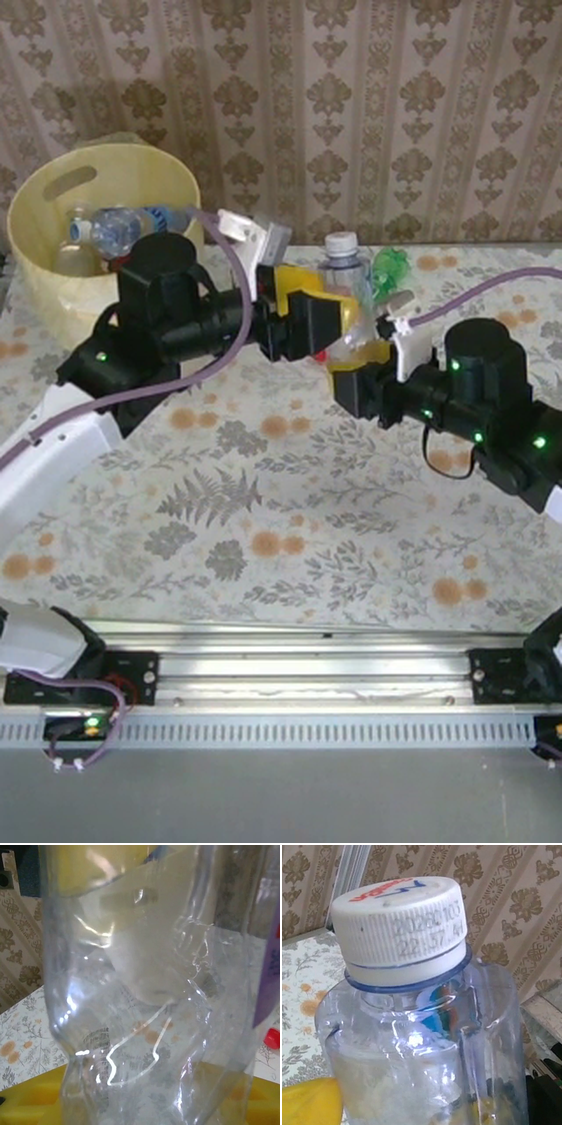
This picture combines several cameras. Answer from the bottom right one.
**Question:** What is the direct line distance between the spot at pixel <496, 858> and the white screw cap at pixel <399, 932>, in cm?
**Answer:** 61.2

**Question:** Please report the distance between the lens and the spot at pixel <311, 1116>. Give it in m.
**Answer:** 0.081

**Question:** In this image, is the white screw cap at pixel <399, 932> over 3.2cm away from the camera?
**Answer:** yes

